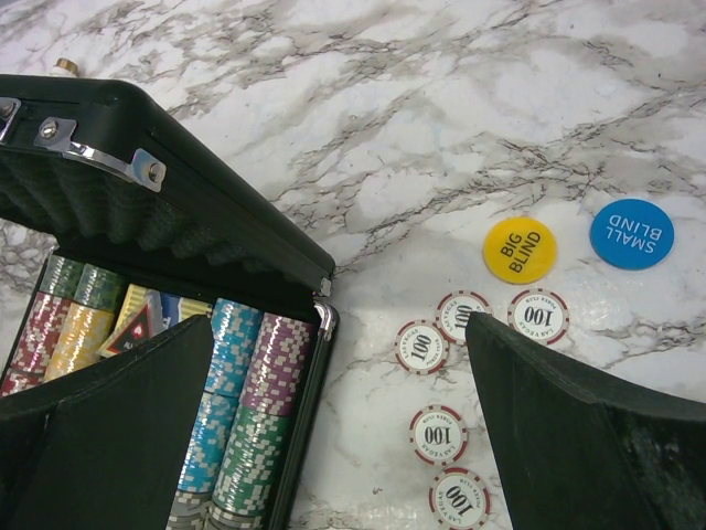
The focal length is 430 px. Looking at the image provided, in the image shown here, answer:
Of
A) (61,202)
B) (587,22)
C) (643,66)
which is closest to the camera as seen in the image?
(61,202)

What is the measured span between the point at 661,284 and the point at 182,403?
0.992 ft

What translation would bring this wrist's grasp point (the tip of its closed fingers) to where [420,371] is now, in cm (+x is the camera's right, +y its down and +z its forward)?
(5.4, 5.7, 16.8)

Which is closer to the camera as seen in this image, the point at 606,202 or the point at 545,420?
the point at 545,420

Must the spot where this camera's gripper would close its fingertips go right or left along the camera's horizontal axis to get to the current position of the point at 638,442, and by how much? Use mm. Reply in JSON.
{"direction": "right", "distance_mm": 45}

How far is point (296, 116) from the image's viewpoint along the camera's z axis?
40.5 centimetres

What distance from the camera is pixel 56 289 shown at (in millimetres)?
383

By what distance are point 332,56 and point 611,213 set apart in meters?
0.281

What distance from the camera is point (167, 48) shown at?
1.574 feet

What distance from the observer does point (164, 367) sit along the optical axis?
11.1 centimetres

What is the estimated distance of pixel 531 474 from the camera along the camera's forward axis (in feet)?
0.312

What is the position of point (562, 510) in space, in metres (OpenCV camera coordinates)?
(0.039, 0.046, 0.081)

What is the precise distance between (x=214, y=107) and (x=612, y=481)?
0.458 m

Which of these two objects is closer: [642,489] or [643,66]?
[642,489]

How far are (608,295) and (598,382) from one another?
0.244 metres

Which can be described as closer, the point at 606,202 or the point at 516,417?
the point at 516,417

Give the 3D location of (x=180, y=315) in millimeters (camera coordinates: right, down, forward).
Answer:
(-145, 39, 356)

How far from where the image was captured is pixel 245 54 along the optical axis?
443mm

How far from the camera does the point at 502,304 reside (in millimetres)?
313

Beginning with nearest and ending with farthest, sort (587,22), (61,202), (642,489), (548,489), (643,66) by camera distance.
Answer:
(642,489), (548,489), (61,202), (643,66), (587,22)

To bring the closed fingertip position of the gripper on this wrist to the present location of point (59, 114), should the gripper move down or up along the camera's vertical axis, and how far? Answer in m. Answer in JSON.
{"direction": "up", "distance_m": 0.066}

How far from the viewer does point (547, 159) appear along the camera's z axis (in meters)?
0.327

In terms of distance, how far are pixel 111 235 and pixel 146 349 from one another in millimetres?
296

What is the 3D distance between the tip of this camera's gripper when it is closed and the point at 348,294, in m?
0.200

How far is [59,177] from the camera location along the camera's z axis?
0.216 meters

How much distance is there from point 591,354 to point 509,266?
8.0cm

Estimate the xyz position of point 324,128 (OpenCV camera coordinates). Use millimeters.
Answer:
(-28, -126, 393)
